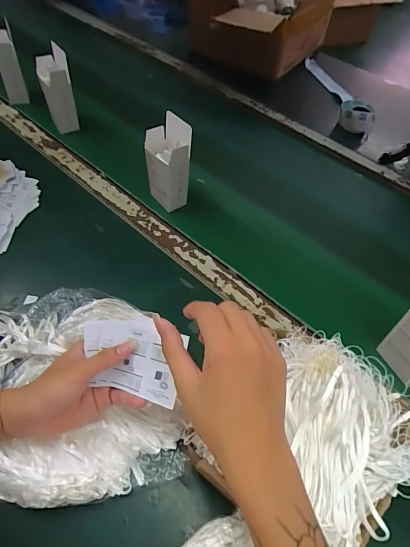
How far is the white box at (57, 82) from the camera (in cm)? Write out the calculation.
Opposite edges: (51, 41), (68, 133)
True span ≈ 18.3 cm
Apparent span = √((68 − 51)² + (133 − 41)²) = 94 px
Focal length ≈ 370 px
Depth = focal length × true span ÷ apparent span = 370 × 18.3 ÷ 94 = 72.0 cm
